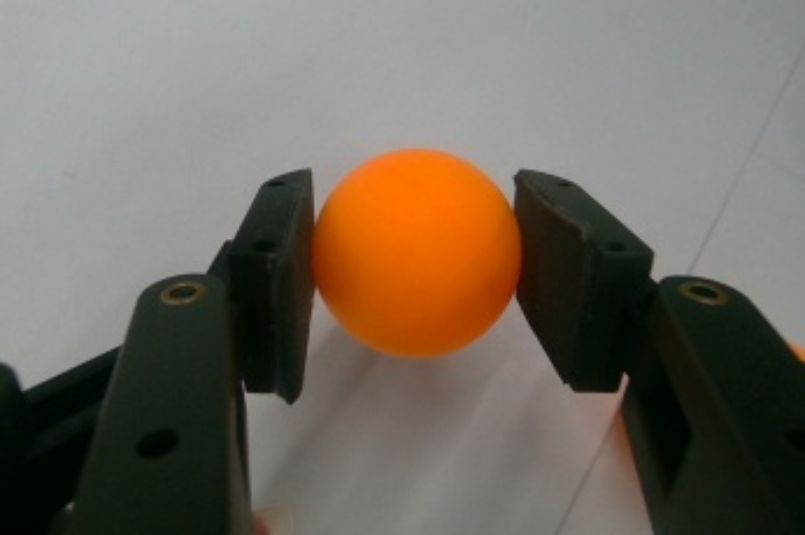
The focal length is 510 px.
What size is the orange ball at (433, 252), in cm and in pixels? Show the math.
Real size ≈ 4.1 cm
Edges: (312, 252), (519, 252)
Size in the image = 519 - 312 = 207 px
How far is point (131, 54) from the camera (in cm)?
16.6
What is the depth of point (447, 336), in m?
0.092
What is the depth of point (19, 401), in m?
0.062
